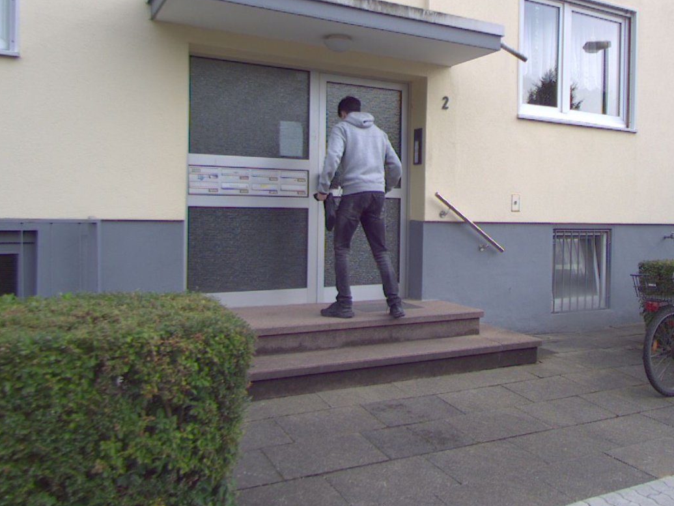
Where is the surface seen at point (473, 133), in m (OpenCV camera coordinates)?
(1.36, -1.13, 6.23)

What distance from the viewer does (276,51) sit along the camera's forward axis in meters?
5.35

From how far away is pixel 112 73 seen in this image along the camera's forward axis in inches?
190

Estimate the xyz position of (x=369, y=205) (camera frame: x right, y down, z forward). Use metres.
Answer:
(0.26, -0.35, 5.01)

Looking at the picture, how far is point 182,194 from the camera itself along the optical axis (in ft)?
17.7

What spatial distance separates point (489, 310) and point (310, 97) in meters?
2.71

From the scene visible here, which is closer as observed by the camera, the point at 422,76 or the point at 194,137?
the point at 194,137

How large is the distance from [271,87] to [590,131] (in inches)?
144

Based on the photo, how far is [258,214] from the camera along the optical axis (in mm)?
5655

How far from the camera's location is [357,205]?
496 centimetres

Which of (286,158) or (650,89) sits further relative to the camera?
(650,89)

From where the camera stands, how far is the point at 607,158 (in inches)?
279

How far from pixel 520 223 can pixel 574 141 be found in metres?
1.12

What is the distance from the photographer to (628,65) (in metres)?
7.15

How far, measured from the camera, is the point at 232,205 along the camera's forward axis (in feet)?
18.1

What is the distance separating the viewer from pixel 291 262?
230 inches

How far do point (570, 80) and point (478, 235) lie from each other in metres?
2.37

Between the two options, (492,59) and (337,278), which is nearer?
(337,278)

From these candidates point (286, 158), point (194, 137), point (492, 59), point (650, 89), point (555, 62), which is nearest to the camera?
point (194, 137)

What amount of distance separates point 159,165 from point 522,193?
3.63m

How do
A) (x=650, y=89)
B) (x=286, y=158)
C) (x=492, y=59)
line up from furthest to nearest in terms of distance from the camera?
1. (x=650, y=89)
2. (x=492, y=59)
3. (x=286, y=158)

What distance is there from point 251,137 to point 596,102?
4268mm

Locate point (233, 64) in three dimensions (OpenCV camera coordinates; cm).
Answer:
(-95, -167, 597)
